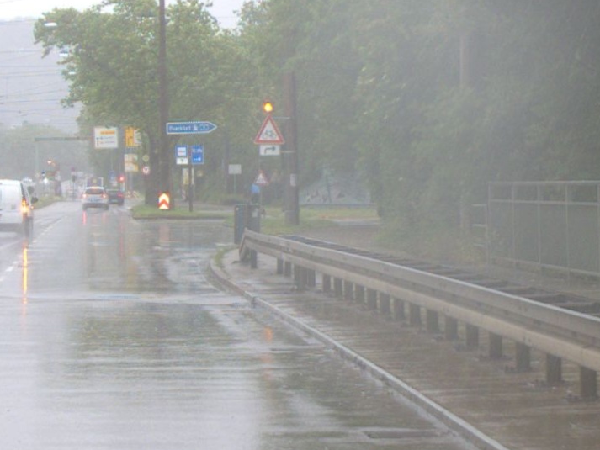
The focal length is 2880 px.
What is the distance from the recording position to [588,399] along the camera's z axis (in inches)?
723

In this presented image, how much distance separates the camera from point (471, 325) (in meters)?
24.8

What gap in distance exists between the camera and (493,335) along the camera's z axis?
924 inches

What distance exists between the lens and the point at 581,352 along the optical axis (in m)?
17.1

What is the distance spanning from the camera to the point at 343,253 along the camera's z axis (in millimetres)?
33822

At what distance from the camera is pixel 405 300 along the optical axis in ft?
99.3

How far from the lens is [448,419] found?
1912 centimetres

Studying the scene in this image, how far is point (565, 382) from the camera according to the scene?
1936 cm
